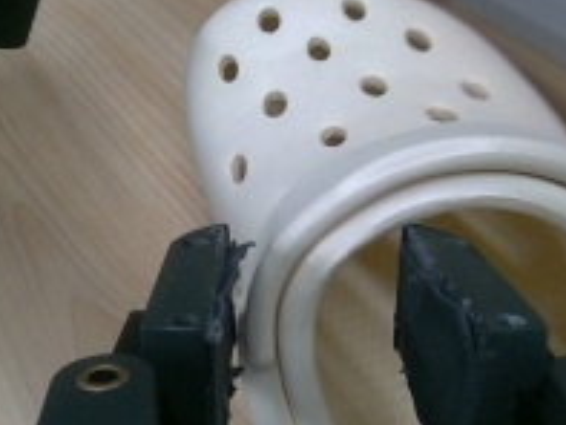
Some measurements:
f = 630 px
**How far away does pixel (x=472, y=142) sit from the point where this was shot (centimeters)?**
10.2 cm

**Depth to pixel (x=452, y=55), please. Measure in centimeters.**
16.5 cm

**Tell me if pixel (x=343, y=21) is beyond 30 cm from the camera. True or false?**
false

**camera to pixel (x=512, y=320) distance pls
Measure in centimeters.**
7.2 cm

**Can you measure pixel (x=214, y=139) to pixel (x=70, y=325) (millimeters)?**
105 mm

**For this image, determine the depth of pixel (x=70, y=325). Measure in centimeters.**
22.8 cm

